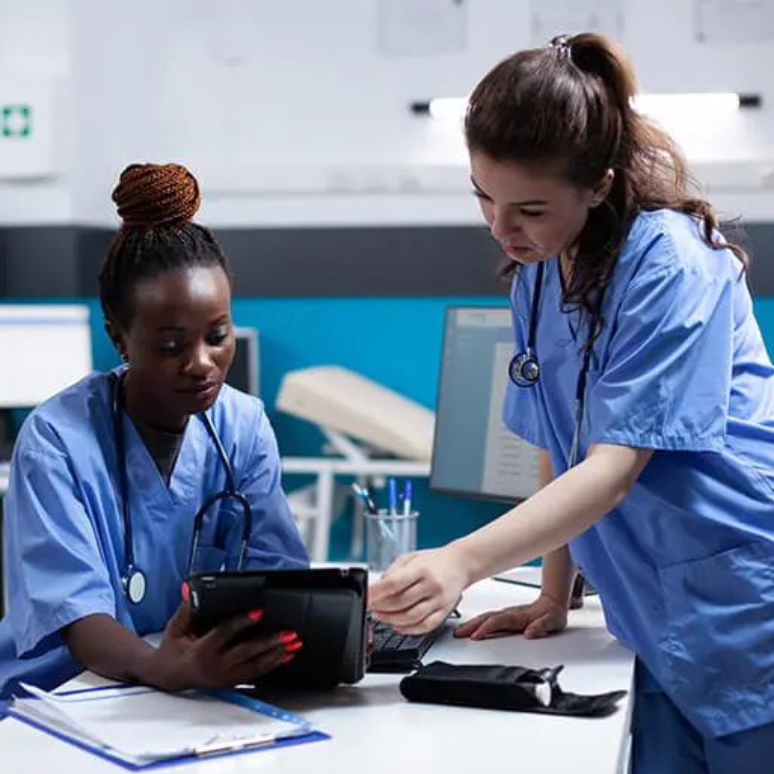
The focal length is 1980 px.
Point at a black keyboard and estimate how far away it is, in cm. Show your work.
Position in the image: (399, 648)
Opposite edges: (371, 654), (442, 631)
Apparent span = √((442 − 371)² + (654 − 631)²) = 75 px
True span ≈ 8.6 cm
Depth = focal length × true span / apparent span = 1980 × 8.6 / 75 = 227.0 cm
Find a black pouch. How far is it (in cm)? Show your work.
Position in the image: (503, 688)
Opposite edges: (403, 679), (617, 700)
Apparent span = √((617 − 403)² + (700 − 679)²) = 215 px
True span ≈ 23.1 cm
Depth = focal length × true span / apparent span = 1980 × 23.1 / 215 = 212.7 cm
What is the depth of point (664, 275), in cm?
220.4
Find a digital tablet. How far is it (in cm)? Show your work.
Position in the image: (296, 613)
Opposite edges: (187, 583), (364, 641)
Apparent span = √((364 − 187)² + (641 − 583)²) = 186 px
True span ≈ 19.6 cm
Depth = focal length × true span / apparent span = 1980 × 19.6 / 186 = 208.6 cm
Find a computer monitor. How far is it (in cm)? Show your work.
Position in the image: (479, 411)
Opposite edges: (471, 307), (486, 498)
Apparent span = √((486 − 471)² + (498 − 307)²) = 192 px
True span ≈ 28.8 cm
Depth = focal length × true span / apparent span = 1980 × 28.8 / 192 = 297.0 cm
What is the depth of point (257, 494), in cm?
252.5
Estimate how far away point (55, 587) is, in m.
2.26
